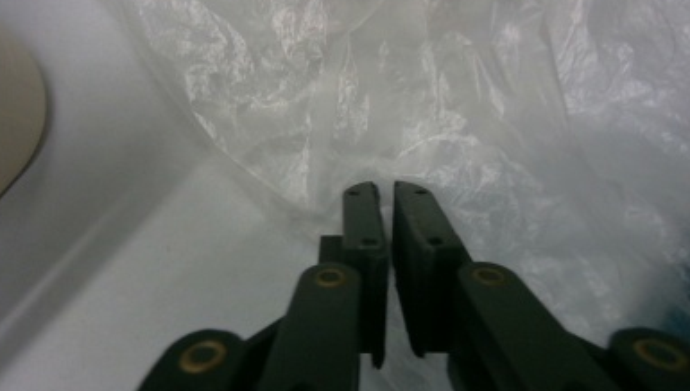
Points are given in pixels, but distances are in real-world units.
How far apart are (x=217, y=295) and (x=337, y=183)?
1.86 inches

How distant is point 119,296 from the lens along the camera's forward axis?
111mm

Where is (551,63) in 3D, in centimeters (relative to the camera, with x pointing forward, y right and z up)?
(11.1, 6.0, 3.9)

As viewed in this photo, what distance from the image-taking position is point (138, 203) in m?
0.114

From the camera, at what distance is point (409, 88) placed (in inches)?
4.09

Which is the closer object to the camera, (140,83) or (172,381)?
(172,381)

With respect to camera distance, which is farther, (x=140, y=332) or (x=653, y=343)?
(x=140, y=332)

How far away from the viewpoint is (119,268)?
0.366 feet

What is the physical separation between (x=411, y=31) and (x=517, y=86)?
34 mm

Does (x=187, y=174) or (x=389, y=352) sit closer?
(x=389, y=352)

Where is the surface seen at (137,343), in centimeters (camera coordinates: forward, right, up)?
(10.9, -5.8, -4.1)

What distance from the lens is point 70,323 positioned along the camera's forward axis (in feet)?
0.361

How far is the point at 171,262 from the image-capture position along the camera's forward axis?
4.39 inches

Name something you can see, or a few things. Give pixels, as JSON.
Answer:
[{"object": "crinkled film", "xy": [386, 164]}]

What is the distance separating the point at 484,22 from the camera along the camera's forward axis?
10.8 centimetres

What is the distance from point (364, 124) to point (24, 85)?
0.095 metres

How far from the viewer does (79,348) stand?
4.29 inches

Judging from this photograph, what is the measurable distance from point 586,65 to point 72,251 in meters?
0.161
